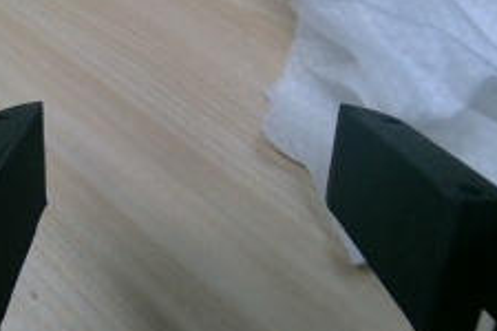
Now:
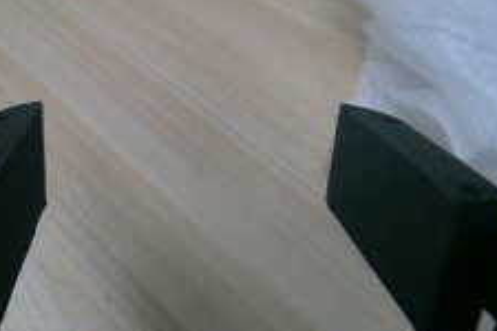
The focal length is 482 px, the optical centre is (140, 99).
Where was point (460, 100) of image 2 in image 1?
[377, 71]
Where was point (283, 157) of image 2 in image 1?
[213, 140]
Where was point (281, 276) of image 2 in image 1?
[210, 261]
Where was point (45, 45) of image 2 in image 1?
out of view
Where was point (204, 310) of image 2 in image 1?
[131, 300]
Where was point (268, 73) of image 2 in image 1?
[198, 56]
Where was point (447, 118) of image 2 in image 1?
[365, 90]
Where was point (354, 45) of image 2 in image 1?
[284, 23]
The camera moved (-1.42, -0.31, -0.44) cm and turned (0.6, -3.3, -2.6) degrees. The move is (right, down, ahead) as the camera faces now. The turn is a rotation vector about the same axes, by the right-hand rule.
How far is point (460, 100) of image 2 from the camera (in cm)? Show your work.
Same point in image 1: (377, 71)
Lens distortion: small
Corrected for the turn = (377, 71) rotated by (-0.6, 3.3, 2.6) degrees = (413, 87)
Shift in x = 413 - 460 = -47 px
Pixels from centre = 413 - 140 = 273 px
Depth = (focal length * move right - pixels from centre * move ahead) / shift = (482 * (-1.42) - 273 * (-0.44)) / (-47) = (-684.44 - (-120.12)) / (-47) = -564.32 / (-47) = 12.0 cm
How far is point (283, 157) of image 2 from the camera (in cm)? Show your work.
Same point in image 1: (213, 140)
Lens distortion: small
Corrected for the turn = (213, 140) rotated by (-0.6, 3.3, 2.6) degrees = (240, 149)
Shift in x = 240 - 283 = -43 px
Pixels from centre = 240 - 140 = 100 px
Depth = (focal length * move right - pixels from centre * move ahead) / shift = (482 * (-1.42) - 100 * (-0.44)) / (-43) = (-684.44 - (-44)) / (-43) = -640.44 / (-43) = 14.9 cm
